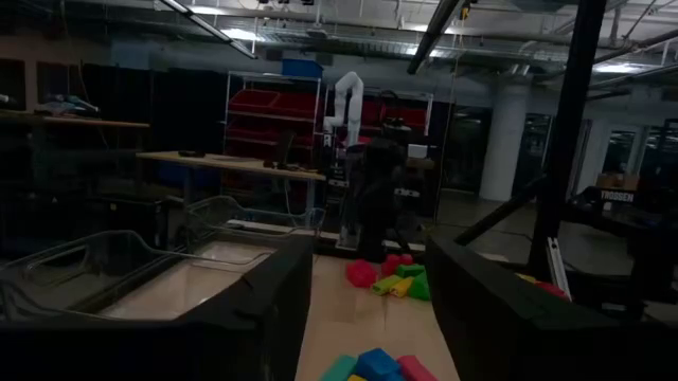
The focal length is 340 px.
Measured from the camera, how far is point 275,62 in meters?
4.596

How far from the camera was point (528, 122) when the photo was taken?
4431 mm

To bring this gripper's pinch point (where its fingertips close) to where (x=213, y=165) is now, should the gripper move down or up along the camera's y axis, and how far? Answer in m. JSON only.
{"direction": "up", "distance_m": 0.246}

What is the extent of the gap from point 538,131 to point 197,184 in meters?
4.183

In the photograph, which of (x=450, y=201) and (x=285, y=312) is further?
(x=450, y=201)

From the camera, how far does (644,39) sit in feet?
12.705

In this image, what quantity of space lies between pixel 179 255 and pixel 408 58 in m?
4.316

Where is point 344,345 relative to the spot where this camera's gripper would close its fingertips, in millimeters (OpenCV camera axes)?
(-6, 181, 342)

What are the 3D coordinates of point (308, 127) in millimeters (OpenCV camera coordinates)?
(-332, -667, 3465)

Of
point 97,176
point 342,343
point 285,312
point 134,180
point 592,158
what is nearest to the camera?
point 285,312

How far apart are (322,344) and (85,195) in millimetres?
2557

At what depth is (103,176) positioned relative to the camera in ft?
10.765

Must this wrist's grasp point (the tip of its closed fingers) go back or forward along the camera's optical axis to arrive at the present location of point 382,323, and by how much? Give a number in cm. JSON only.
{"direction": "forward", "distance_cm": 40.7}

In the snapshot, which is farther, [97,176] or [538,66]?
[538,66]

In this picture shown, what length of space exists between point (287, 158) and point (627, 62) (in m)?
4.327

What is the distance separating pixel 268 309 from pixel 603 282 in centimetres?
93.1

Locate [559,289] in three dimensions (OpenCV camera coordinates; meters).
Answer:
(0.415, 0.182, 0.648)

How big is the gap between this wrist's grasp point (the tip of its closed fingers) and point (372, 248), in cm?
66.0

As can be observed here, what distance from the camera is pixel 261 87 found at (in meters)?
3.785

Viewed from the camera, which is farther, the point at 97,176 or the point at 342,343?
the point at 97,176

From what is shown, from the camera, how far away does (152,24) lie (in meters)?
4.354

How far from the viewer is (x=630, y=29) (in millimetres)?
3772

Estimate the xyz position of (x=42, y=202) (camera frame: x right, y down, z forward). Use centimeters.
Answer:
(-204.2, 6.1, 232.1)

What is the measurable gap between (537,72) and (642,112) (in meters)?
1.305

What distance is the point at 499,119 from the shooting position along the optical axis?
14.476 ft

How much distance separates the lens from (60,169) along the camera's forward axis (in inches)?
114.71

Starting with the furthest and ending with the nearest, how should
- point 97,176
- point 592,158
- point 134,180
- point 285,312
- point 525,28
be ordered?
point 592,158, point 525,28, point 134,180, point 97,176, point 285,312
